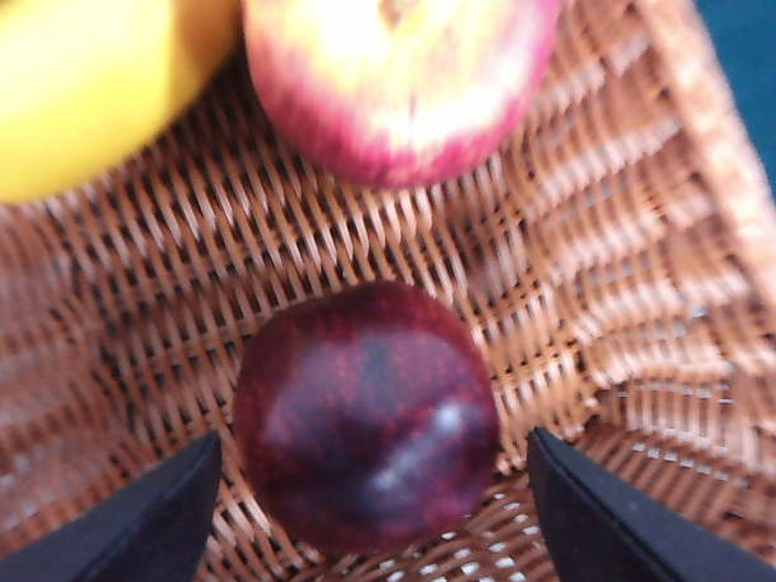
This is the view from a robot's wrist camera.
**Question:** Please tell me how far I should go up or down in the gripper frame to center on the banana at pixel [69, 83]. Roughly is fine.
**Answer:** It's 7cm up.

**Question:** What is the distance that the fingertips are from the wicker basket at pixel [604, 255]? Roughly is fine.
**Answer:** Looks like 8cm.

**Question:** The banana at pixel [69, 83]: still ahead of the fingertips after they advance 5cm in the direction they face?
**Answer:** no

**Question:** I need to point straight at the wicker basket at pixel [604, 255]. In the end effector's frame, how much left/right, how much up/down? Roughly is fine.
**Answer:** It's 6cm to the right and 3cm up.

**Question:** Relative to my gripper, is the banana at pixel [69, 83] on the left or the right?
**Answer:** Should be left.

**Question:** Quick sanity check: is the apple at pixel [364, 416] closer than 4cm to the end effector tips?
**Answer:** yes

